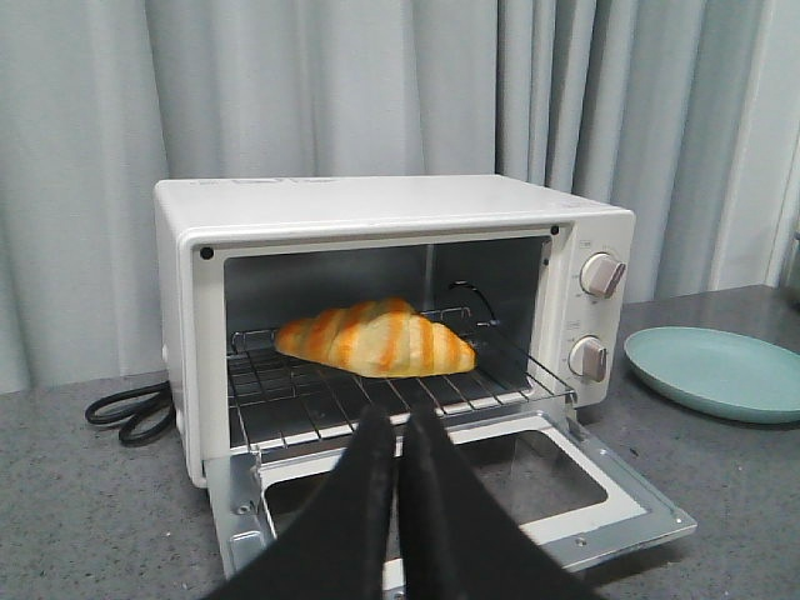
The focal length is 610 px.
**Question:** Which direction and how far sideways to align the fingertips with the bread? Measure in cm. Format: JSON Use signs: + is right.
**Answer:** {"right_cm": -1.4}

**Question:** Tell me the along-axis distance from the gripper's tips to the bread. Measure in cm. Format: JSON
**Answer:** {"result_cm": 30.7}

